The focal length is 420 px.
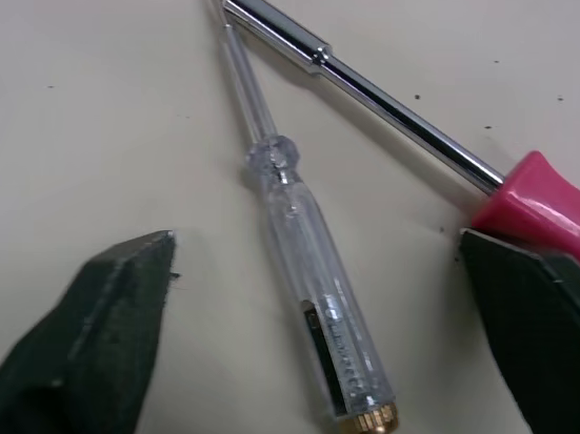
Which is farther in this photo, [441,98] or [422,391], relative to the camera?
[441,98]

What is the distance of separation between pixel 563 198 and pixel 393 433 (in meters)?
0.06

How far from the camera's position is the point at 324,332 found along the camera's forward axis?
3.54 inches

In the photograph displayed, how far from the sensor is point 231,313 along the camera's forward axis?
95 millimetres

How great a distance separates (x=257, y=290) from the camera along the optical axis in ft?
0.31

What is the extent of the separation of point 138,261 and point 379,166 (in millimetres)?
61

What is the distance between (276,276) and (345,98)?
51 millimetres

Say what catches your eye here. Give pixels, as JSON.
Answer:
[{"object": "clear tester screwdriver", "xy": [303, 248]}]

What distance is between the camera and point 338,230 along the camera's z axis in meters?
0.10

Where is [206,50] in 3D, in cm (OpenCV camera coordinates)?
(-2.3, -4.7, 11.7)

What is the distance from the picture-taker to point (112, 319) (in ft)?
0.21

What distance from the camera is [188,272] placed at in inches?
3.88

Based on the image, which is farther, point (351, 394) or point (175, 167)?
point (175, 167)

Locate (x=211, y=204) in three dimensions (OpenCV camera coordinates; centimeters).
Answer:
(-2.0, -0.3, 10.3)

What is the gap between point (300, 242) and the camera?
3.87 inches

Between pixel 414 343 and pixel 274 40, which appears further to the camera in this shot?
pixel 274 40

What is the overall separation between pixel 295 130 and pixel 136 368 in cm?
6.7

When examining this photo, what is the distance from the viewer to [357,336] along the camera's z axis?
0.09m
